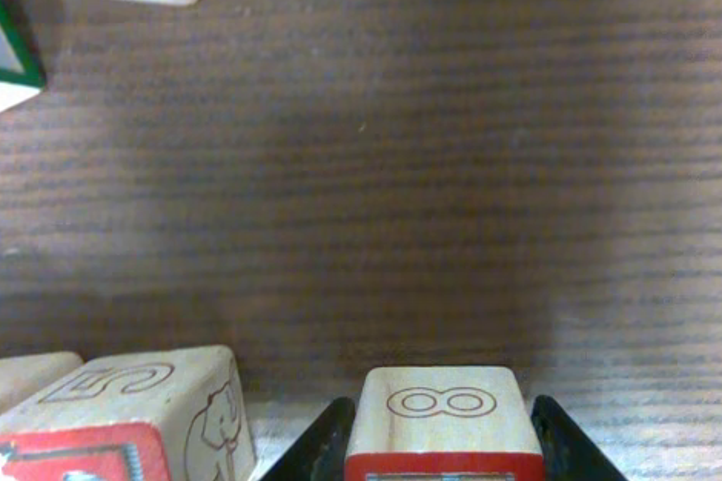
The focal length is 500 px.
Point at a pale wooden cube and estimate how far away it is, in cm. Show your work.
Position in the image: (443, 452)
Edges: (349, 447), (539, 447)
Span in the image = 539 - 349 = 190 px
Actual span: about 2.8 cm
Distance = focal length * actual span / span in the image = 500 * 2.8 / 190 = 7.4 cm
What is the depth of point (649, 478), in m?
0.109
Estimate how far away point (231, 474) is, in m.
0.093
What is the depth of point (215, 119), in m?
0.093
